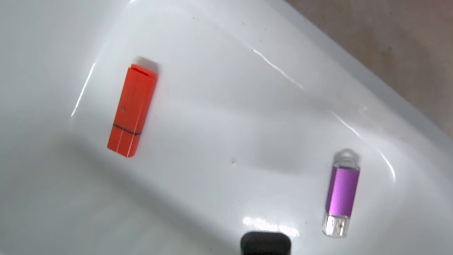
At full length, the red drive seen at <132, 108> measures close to fifty-five millimetres.
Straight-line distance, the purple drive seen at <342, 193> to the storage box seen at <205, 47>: one hundred twenty-four millimetres.
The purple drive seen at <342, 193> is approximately eighteen millimetres in width.
